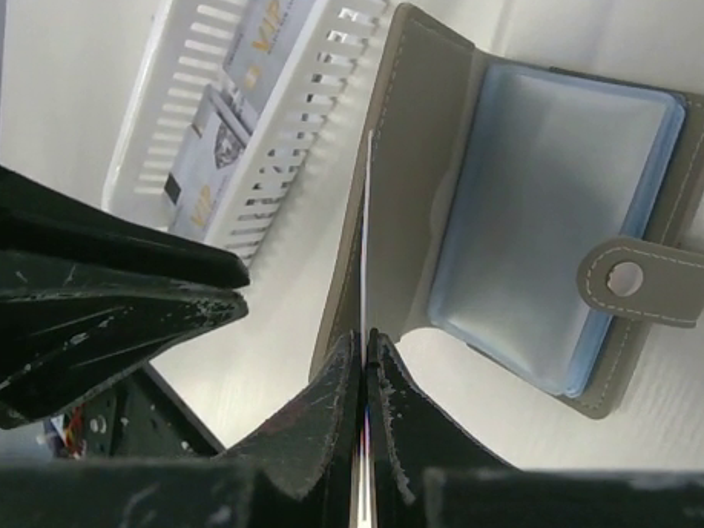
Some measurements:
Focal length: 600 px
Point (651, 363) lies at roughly seven inches from the camera.
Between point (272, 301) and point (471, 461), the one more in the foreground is point (471, 461).
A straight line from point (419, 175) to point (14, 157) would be twenty-two inches long.
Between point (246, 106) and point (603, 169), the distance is eight inches.
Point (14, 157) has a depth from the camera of twenty-four inches.
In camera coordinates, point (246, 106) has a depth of twelve inches.
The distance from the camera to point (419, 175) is seven inches.
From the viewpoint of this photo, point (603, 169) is seven inches away.
